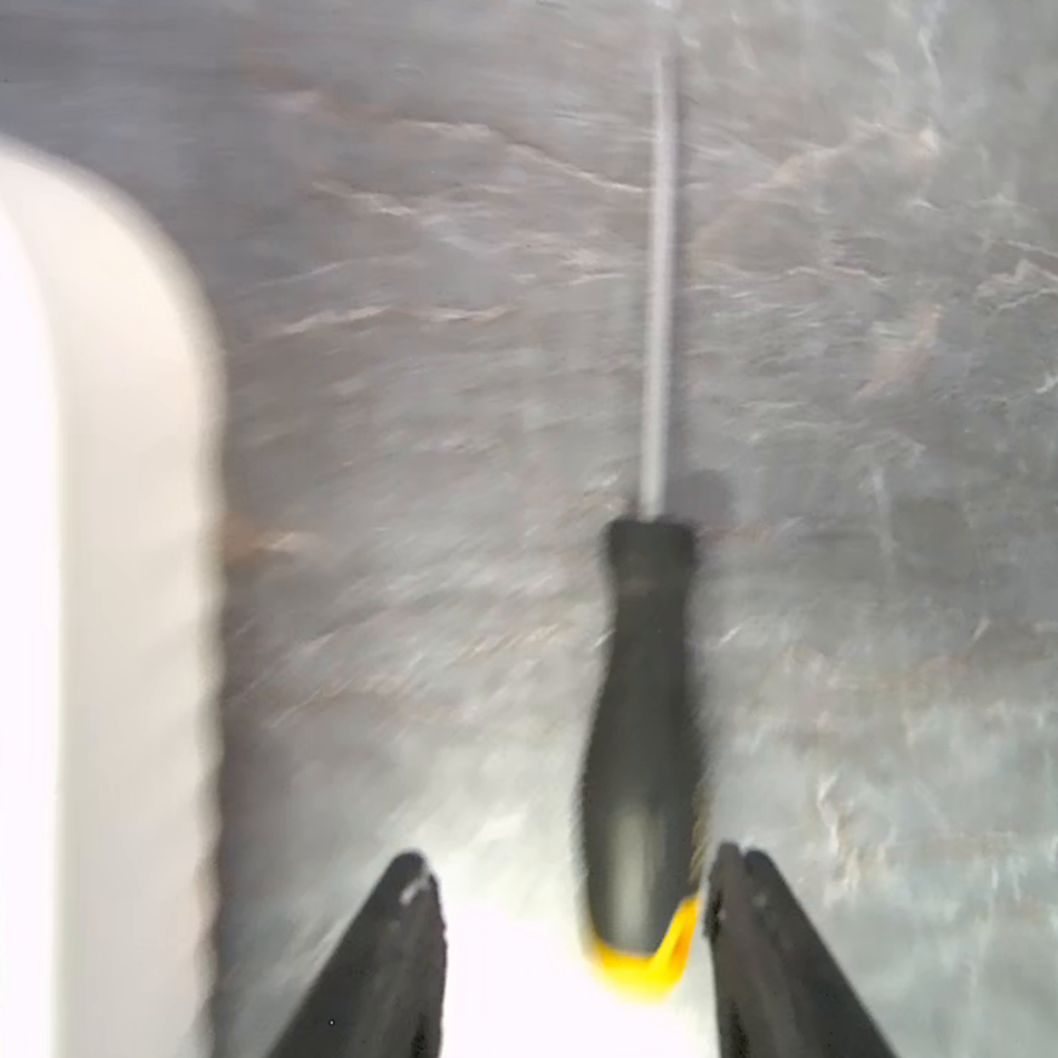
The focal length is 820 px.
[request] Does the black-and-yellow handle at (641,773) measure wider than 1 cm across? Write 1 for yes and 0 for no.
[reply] 1
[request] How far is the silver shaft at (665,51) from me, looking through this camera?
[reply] About 19.7 cm.
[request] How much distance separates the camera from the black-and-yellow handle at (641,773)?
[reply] Close to 16.0 cm.
